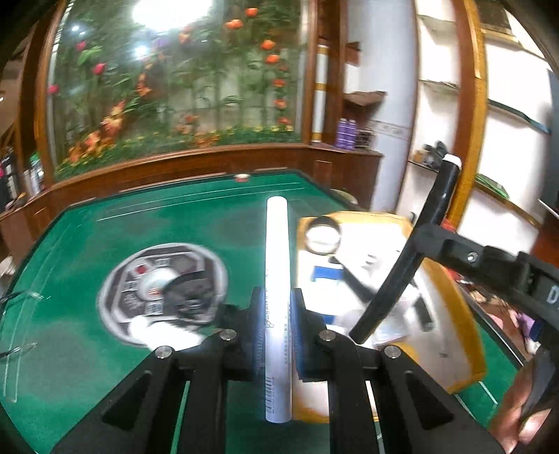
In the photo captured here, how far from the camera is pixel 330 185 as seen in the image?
149.4 cm

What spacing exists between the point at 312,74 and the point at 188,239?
1400mm

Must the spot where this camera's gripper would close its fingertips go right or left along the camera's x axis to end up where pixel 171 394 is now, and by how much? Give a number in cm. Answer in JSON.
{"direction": "left", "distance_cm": 3.7}

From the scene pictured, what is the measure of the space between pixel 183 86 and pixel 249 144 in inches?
22.78

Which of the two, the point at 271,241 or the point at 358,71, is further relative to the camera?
the point at 358,71

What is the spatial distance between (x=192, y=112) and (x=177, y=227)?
1.058 m

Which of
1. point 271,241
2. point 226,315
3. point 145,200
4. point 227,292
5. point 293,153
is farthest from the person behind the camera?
point 293,153

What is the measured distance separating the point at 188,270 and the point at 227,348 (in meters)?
0.236

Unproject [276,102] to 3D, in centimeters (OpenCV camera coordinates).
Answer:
(-0.7, -89.8, 124.7)

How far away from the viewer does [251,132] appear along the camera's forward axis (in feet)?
4.174

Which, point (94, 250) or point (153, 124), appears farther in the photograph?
point (153, 124)

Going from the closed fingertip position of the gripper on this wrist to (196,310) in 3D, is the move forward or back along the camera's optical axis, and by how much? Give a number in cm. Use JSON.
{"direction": "forward", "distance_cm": 6.8}

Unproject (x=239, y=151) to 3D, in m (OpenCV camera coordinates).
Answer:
(-0.233, -0.521, 1.233)

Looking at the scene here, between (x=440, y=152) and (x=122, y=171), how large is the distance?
1.873 m

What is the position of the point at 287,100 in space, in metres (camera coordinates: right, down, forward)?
(0.062, -0.929, 1.254)

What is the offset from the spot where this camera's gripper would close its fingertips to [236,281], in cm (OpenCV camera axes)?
(-5.5, 2.5, 14.4)

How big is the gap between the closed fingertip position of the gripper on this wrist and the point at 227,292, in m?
0.146

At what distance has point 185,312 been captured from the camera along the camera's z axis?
198 millimetres

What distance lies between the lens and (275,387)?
87 millimetres

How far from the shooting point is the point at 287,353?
0.322ft

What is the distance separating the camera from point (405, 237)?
1.060 ft

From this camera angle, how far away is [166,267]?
11.24 inches

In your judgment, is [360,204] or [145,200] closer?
[145,200]

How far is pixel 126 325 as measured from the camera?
7.56 inches

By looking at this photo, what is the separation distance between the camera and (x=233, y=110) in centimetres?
117.6

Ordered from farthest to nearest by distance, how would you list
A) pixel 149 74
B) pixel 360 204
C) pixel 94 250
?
pixel 360 204 → pixel 149 74 → pixel 94 250

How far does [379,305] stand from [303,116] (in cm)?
148.3
